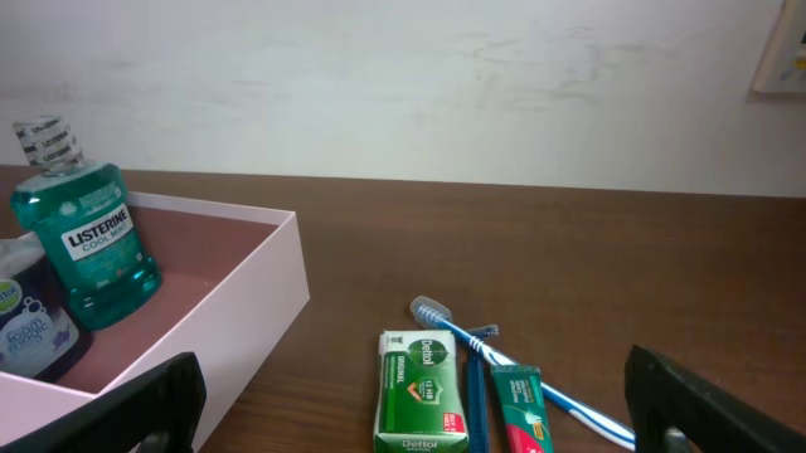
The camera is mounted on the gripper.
Determine whether the toothbrush at (432, 315) is within 50 centimeters of the end-effector fingertips. yes
Check whether the mouthwash at (68, 201) lies right of the TCP. no
Along the approach direction, how far is the mouthwash at (68, 201) past the fingertips? Answer in cm. Tell me briefly. The mouthwash at (68, 201) is 20.9 centimeters ahead.
